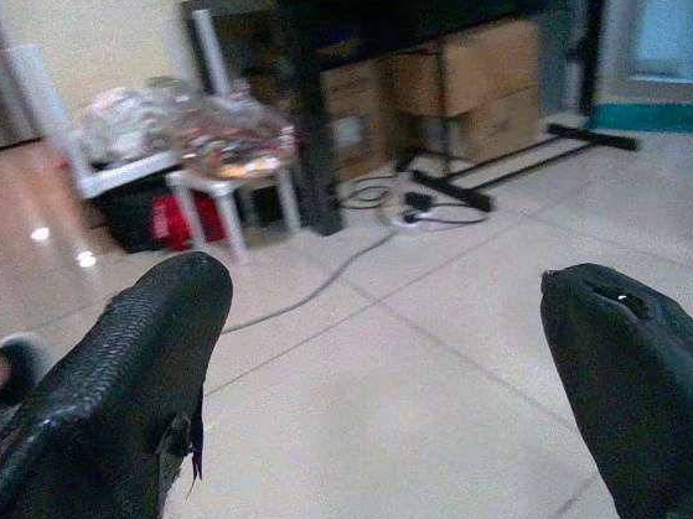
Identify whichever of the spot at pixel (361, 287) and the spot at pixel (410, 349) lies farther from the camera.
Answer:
the spot at pixel (361, 287)
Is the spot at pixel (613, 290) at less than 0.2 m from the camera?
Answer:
yep
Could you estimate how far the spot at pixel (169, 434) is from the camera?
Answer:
0.075 m
